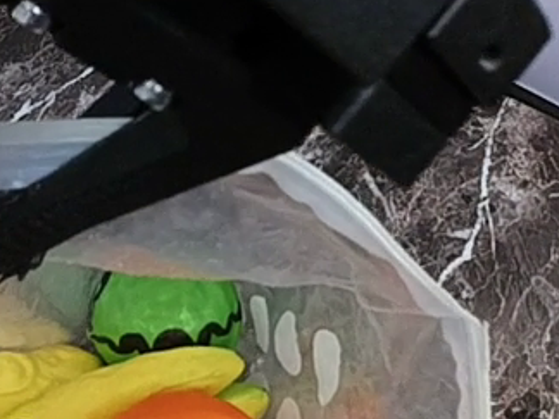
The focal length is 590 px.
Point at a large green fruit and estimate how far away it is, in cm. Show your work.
Pixel: (138, 312)
Edge pixels: (91, 316), (239, 327)
Span in pixels = sqrt((239 - 91)^2 + (327 - 316)^2) = 148 px
True span: about 7.2 cm
Distance = focal length * true span / span in pixels = 590 * 7.2 / 148 = 28.7 cm
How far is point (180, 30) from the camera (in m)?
0.076
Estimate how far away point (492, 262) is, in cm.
38.2
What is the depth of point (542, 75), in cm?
52.7
